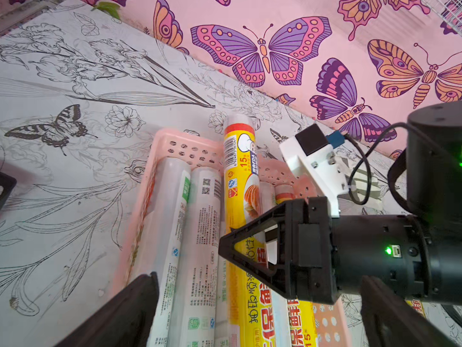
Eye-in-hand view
1. Does the direction the gripper faces take it within 40 millimetres of the yellow plastic wrap roll @ (251, 311)?
No
2. Looking down the gripper's axis, how far ahead of the tips is the pink basket @ (178, 144)? Roughly is fine. Say it as you would aloud.
Two hundred eleven millimetres
3. Which way is the pink basket @ (178, 144), left or right of the gripper jaws?
Left
